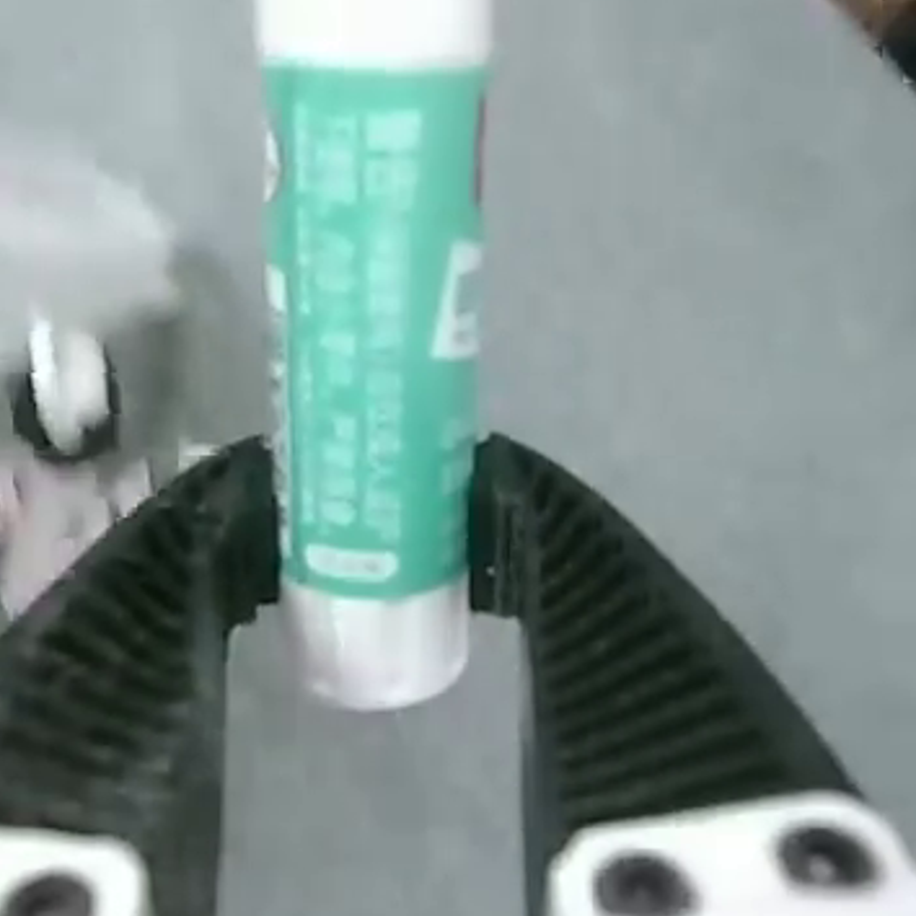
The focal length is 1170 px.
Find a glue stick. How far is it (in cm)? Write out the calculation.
Position in the image: (371, 205)
Opposite edges: (272, 239), (479, 239)
Span in pixels = 479 − 272 = 207 px
Actual span ≈ 2.1 cm
Distance = focal length × actual span ÷ span in pixels = 1170 × 2.1 ÷ 207 = 11.9 cm
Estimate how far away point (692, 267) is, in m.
0.408
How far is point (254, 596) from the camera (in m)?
0.125
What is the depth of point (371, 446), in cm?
12.1
